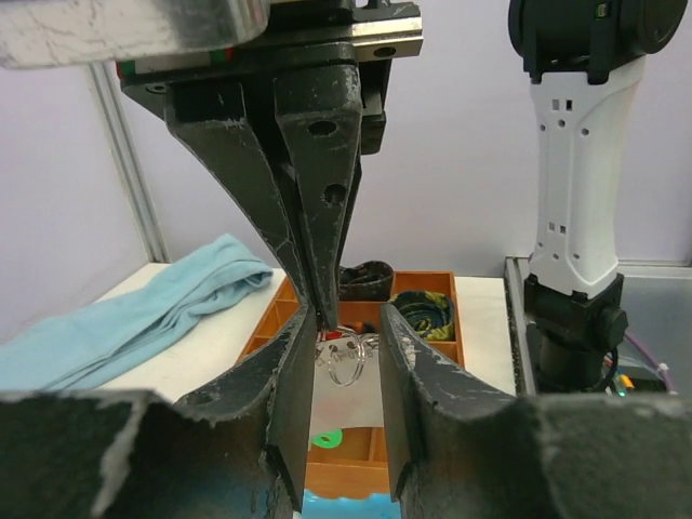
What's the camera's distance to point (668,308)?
About 58.3 cm.
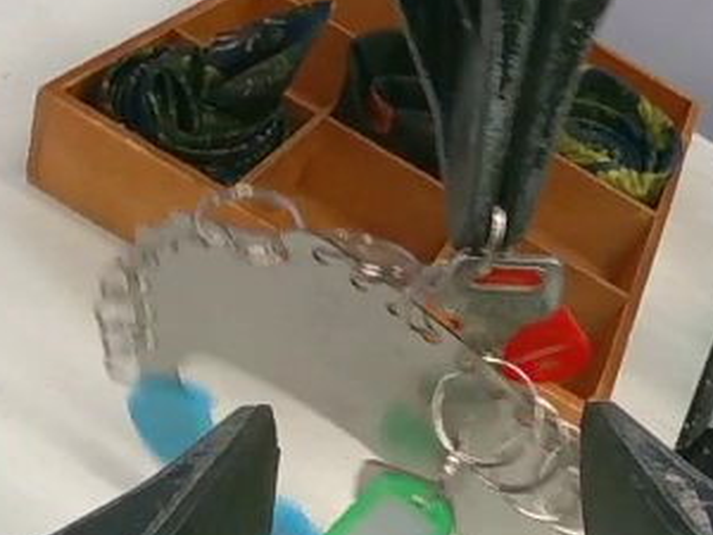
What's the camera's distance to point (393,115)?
About 43.1 cm.
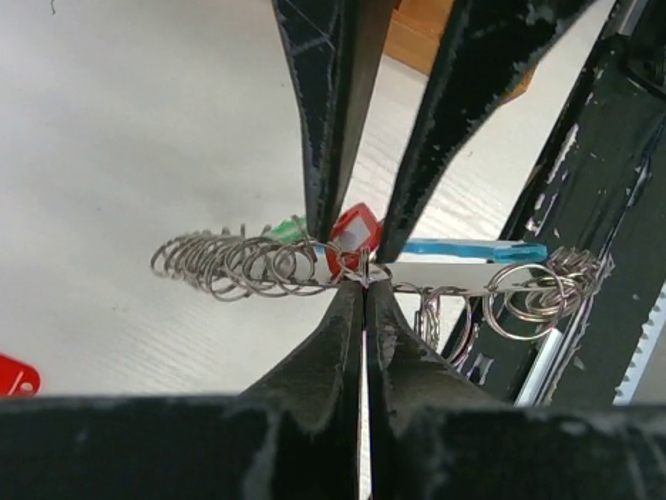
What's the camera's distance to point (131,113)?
About 33.1 cm.
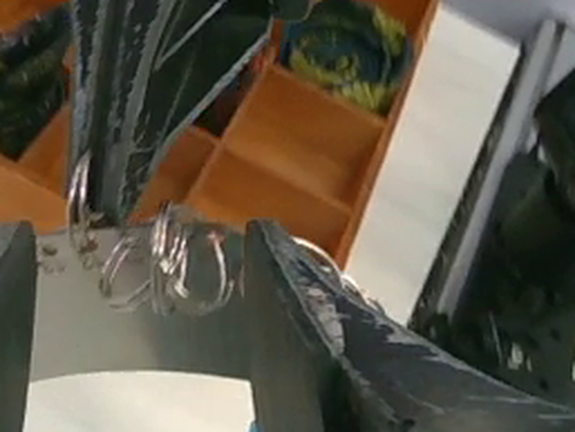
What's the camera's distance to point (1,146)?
About 43.6 cm.
